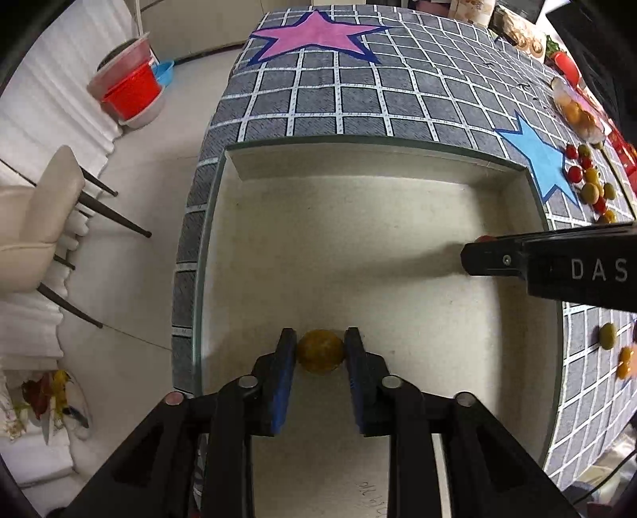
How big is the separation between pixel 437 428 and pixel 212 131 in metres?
0.243

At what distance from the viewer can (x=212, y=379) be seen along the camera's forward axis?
0.367ft

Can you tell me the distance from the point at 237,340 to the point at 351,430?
82mm

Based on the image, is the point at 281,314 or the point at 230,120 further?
the point at 230,120

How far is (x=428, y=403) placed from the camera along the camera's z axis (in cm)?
7.0

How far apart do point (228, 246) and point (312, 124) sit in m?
0.116

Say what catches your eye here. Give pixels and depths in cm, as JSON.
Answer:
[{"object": "cream tray", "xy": [223, 207], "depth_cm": 12.8}, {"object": "yellow fruit", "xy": [321, 356], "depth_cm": 10.9}]

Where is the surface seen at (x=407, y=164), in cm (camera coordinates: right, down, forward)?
(5.6, -6.8, 14.0)

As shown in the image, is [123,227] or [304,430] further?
[123,227]

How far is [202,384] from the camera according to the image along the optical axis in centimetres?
9.9

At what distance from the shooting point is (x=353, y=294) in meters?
0.134

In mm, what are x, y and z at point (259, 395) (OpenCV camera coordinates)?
(-21, 42, 75)

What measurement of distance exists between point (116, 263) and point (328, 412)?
103.7cm

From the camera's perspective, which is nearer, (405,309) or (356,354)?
(356,354)

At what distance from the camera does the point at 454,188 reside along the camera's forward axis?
14.9 centimetres

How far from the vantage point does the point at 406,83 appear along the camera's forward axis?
18.0 cm

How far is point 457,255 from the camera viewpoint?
0.137m

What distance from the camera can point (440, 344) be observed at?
0.410 feet
